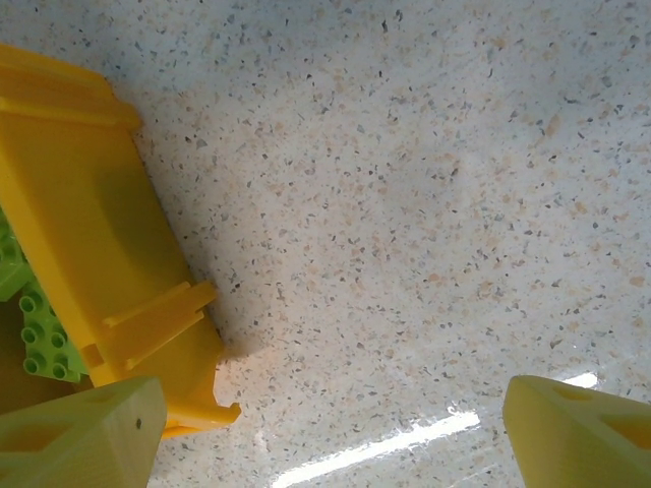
Camera-to-pixel (366,322) range (m)?
0.183 metres.
Camera-to-pixel (10,340) range (m)?
0.202 metres.
distance from pixel (411,308) to pixel (55,99) (m)?
0.162 metres.
Please determine how far apart pixel (363,467) and pixel (603,221) are. Use m.
0.156 metres.
Depth reading at pixel (603,221) (m)?
0.153 metres.
Which is at less depth: pixel (55,99) or pixel (175,17)?
Pixel (55,99).
What's the range from the camera to pixel (411,308) (m)?
0.177 metres.
